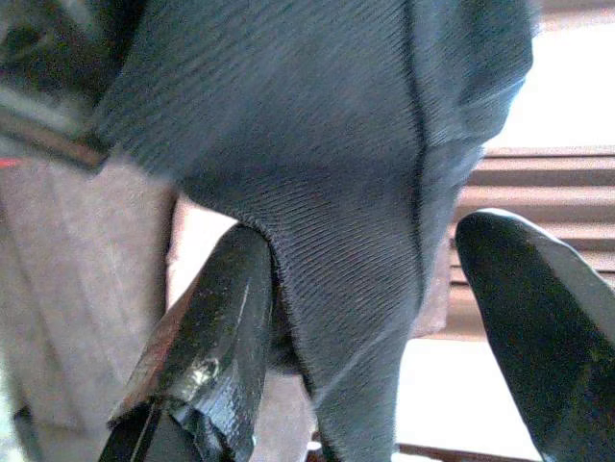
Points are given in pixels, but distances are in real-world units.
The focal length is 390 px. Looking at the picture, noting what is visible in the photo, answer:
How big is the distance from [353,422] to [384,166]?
0.246ft

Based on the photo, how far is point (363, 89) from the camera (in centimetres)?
9.6

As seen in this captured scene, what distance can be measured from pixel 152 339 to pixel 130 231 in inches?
21.47

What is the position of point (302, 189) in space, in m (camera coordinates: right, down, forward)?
(-0.002, -0.010, 0.095)

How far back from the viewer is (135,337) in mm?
591

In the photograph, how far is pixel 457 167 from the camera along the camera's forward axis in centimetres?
11.9

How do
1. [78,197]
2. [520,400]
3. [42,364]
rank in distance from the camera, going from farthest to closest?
[42,364] > [78,197] > [520,400]

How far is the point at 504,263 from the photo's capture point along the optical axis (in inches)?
3.26

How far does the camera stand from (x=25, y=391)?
758 millimetres

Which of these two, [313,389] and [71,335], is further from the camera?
[71,335]

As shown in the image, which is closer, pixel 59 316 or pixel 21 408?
pixel 59 316

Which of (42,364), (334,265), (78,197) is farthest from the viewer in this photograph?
(42,364)

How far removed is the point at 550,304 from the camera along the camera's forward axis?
69 millimetres

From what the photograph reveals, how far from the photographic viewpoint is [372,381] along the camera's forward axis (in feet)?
0.37

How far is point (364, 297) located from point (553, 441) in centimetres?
4.9

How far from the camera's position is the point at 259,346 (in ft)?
0.23

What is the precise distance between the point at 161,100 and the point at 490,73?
0.09m

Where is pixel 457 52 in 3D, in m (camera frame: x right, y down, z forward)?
(0.041, -0.048, 0.106)

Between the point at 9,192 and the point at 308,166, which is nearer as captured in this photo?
the point at 308,166

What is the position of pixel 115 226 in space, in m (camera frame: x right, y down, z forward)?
(-0.271, -0.003, 0.543)

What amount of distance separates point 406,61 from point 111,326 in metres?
0.61

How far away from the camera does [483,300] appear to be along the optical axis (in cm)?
9.0

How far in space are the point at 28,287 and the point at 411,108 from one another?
706 millimetres
